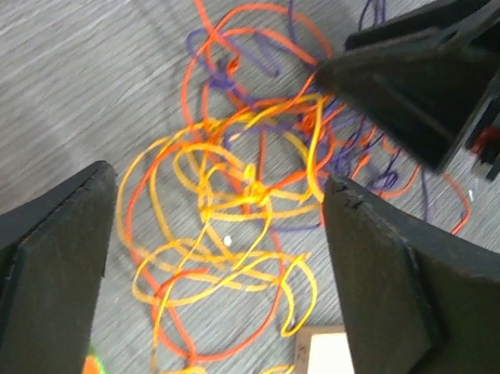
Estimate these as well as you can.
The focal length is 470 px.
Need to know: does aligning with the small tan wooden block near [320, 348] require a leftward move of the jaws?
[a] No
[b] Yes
[a] No
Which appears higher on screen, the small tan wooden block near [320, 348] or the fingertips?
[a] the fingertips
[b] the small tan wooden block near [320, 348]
[a] the fingertips
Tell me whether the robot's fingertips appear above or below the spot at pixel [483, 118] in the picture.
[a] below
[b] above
[a] below
